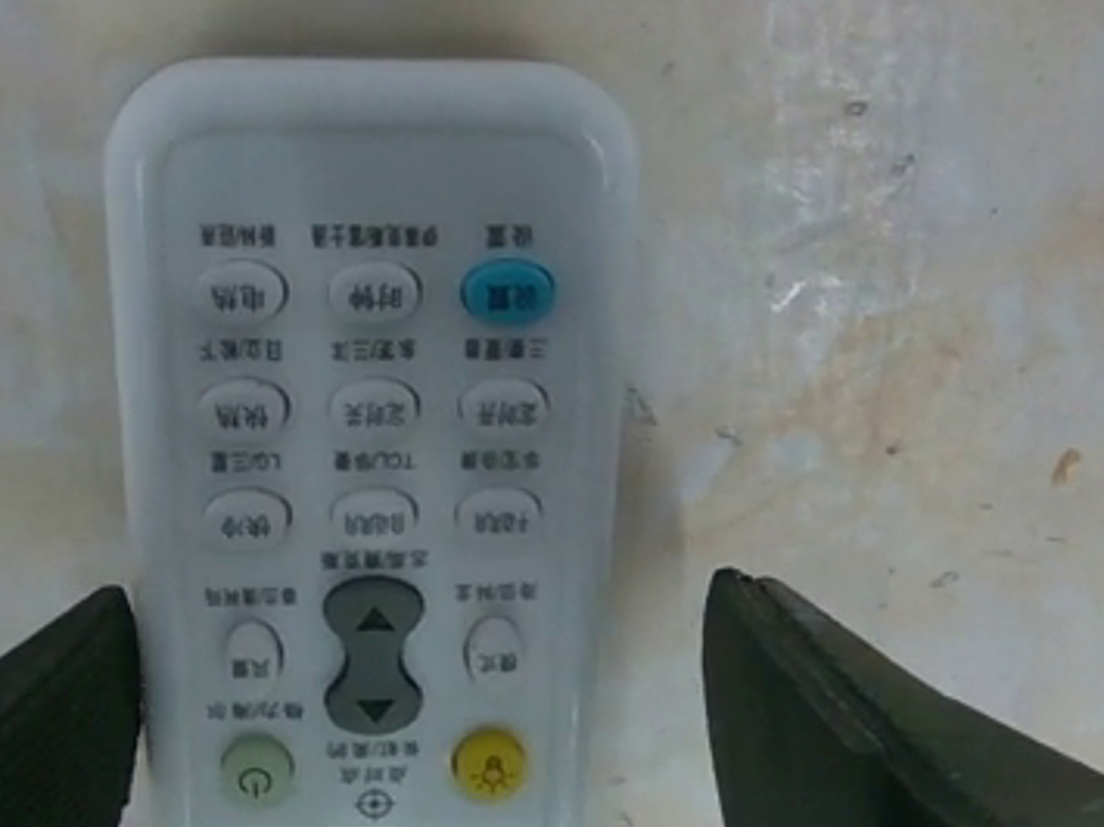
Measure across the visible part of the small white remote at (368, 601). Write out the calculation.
Physical span ≈ 4.7 cm
Edge pixels: (138, 601), (598, 601)
Span in the image = 598 - 138 = 460 px
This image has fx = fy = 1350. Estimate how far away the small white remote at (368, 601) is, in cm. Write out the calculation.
Distance = focal length * physical span / span in the image = 1350 * 4.7 / 460 = 13.8 cm
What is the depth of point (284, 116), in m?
0.120
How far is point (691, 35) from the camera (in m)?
0.140
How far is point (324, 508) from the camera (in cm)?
13.3
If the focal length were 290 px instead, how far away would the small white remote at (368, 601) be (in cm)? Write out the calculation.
Distance = focal length * physical span / span in the image = 290 * 4.7 / 460 = 3.0 cm
